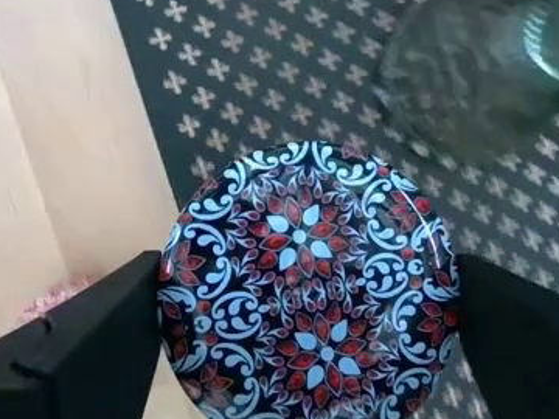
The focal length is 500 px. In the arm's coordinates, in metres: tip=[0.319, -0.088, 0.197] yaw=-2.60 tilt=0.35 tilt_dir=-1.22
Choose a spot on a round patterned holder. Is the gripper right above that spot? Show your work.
Round patterned holder: pixel (306, 295)
Going straight down, the gripper lands at: (315, 276)
Gap right in the picture ≈ -0.003 m
Gap up in the picture ≈ -0.002 m
Picture right, in the arm's axes = (cos(yaw), sin(yaw)) = (cos(-2.60), sin(-2.60)) = (-0.857, -0.516)
Picture up, in the arm's axes = (-sin(yaw), cos(yaw)) = (0.516, -0.857)
Move = gap right · picture right + gap up · picture up = -0.003 · (-0.857, -0.516) + (-0.002) · (0.516, -0.857) = (0.002, 0.003) m
Goal = tip + move = (0.319, -0.088) + (0.002, 0.003) = (0.321, -0.085) m
Length of the move = √(0.002² + 0.003²) = 0.004 m
Lined up (within 0.02 m)? 0.004 < 0.02, so yes
